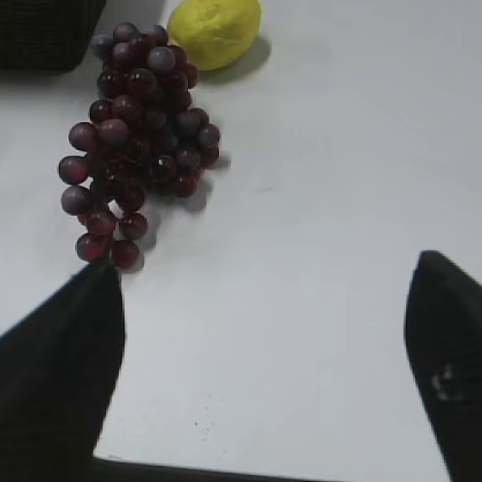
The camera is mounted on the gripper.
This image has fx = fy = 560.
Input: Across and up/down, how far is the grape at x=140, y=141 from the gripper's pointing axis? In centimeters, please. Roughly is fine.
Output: Move the gripper 8 cm to the left and 5 cm down.
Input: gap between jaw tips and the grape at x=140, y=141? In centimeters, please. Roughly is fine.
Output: About 25 cm straight-line.
